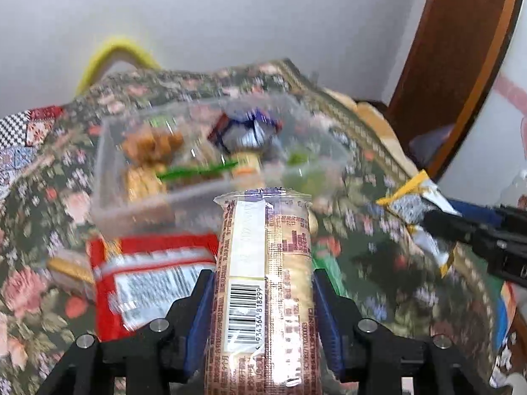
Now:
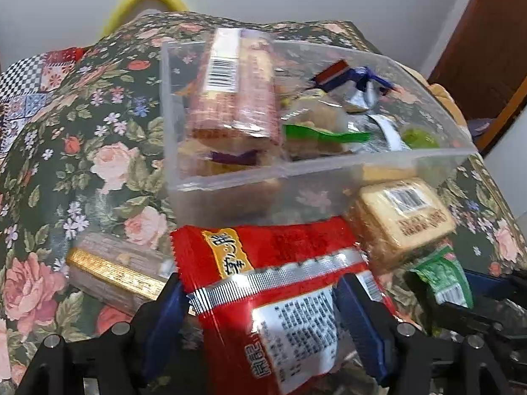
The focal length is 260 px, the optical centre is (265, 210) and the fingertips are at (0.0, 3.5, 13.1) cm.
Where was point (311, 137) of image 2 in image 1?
[195, 172]
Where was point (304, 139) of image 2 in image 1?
[190, 175]
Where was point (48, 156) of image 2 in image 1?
[36, 202]
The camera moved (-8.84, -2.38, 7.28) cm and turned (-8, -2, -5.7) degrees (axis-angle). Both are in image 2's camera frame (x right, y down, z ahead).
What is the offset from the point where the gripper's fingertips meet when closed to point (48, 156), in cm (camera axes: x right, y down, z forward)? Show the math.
In image 1: (36, 202)
Lens distortion: too large to triangulate
Depth by eye ≈ 16.7 cm
Right of the camera ≈ -19.3 cm
Down from the camera ≈ -4.8 cm
From the fingertips = (right, down, depth) − fingertips = (-19.3, -4.8, 16.7) − (0.0, 3.5, 13.1) = (-19.3, -8.3, 3.6) cm
Between the fingers? no
